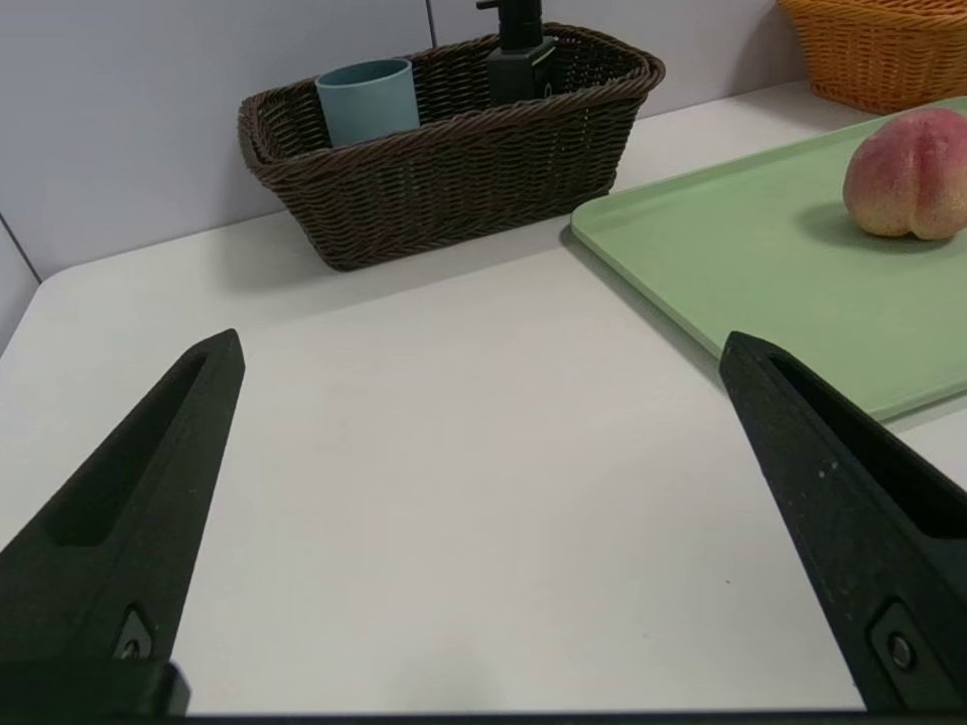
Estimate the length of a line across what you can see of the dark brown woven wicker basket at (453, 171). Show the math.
Actual size ≈ 26.0 cm
Edge pixels: (269, 189), (646, 96)
Size in the image = √((646 - 269)² + (189 - 96)²) = 388 px
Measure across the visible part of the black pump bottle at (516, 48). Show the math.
Actual size ≈ 4.8 cm
Edge pixels: (492, 52), (555, 42)
Size in the image = √((555 - 492)² + (52 - 42)²) = 64 px
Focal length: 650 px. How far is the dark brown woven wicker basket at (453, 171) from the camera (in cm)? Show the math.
Depth = focal length · actual size / size in the image = 650 · 26.0 / 388 = 43.6 cm
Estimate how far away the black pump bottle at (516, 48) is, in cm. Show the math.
Depth = focal length · actual size / size in the image = 650 · 4.8 / 64 = 48.8 cm
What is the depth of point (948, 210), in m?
0.36
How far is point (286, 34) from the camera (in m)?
0.54
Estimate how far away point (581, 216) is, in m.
0.47
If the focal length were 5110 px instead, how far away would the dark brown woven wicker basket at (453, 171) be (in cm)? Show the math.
Depth = focal length · actual size / size in the image = 5110 · 26.0 / 388 = 342.4 cm
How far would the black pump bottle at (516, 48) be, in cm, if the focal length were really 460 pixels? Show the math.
Depth = focal length · actual size / size in the image = 460 · 4.8 / 64 = 34.5 cm
